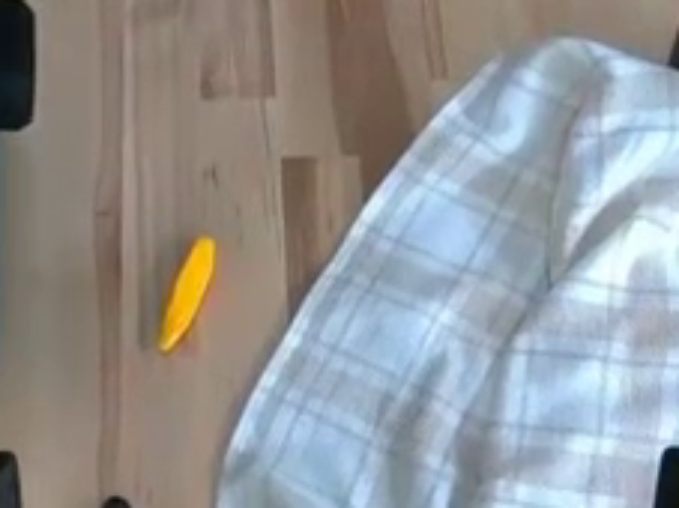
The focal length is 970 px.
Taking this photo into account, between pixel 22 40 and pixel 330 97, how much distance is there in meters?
0.218

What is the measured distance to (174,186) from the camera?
0.538 meters

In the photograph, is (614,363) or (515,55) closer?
(614,363)

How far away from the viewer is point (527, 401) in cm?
48.6

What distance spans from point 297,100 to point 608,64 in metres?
0.170

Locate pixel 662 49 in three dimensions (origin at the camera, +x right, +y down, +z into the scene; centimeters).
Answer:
(19.0, -12.0, 60.2)

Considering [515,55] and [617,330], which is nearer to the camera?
[617,330]

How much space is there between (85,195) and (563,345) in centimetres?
26.7

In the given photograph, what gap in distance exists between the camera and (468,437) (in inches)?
19.05

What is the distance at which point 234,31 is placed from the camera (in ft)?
1.913

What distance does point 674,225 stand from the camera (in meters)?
0.519

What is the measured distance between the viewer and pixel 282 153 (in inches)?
21.73

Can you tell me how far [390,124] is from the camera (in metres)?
0.565

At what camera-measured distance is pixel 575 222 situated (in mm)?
513

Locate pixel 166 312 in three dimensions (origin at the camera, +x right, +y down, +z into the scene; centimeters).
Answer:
(-9.2, 3.1, 50.4)

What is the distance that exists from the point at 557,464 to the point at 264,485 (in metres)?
0.142

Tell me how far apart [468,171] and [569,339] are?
107 mm

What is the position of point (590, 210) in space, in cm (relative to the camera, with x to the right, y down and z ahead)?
(12.8, -2.1, 51.3)

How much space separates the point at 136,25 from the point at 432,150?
19.5cm

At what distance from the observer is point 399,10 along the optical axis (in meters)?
0.599

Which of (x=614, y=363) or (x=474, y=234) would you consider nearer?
(x=614, y=363)
